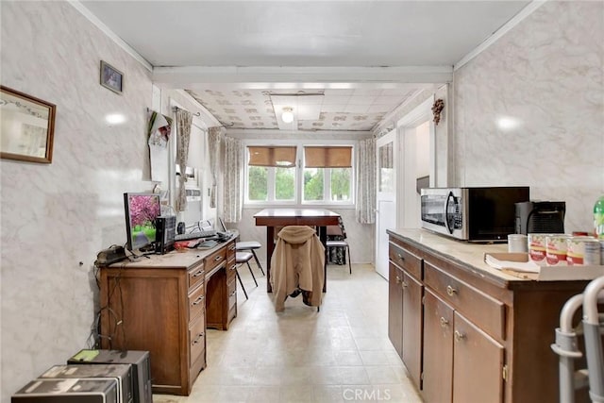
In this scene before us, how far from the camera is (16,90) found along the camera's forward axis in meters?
1.40

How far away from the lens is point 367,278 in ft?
15.0

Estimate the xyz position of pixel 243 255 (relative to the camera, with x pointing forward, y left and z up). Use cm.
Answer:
(393, 77, -70)

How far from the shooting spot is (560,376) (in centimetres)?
93

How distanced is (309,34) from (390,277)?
1933mm

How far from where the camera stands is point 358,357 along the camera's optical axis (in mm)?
2391

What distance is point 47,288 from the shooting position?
1.60 meters

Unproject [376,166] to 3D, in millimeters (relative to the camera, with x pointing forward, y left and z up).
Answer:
(5223, -1279, 603)

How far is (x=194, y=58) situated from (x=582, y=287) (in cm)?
284

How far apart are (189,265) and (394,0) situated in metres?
1.99

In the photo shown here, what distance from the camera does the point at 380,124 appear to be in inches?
191

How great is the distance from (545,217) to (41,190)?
252 centimetres

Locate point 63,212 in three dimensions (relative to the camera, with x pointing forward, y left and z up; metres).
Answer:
(1.70, 1.34, -0.06)

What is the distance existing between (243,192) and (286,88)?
3012mm

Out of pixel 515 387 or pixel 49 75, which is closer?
pixel 515 387

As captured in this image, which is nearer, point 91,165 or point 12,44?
point 12,44

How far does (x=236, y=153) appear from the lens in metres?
5.32

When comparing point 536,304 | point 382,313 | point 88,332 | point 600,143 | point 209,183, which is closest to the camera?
point 536,304

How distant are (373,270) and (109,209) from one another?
160 inches

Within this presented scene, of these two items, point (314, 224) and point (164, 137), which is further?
point (314, 224)

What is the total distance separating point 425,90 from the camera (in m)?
3.19

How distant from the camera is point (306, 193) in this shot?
5664 mm

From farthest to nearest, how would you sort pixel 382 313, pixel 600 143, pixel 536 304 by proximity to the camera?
pixel 382 313, pixel 600 143, pixel 536 304
